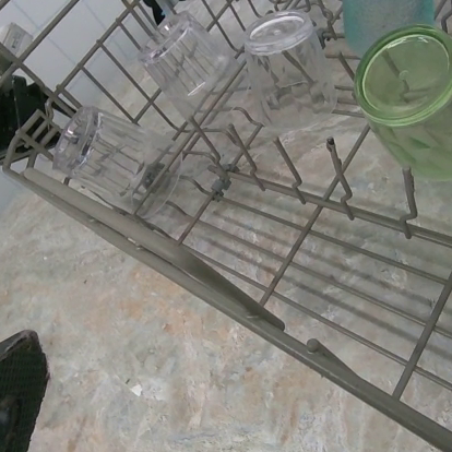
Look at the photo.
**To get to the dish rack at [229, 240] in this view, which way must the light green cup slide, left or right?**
Left

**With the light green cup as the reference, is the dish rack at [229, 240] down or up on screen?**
Down

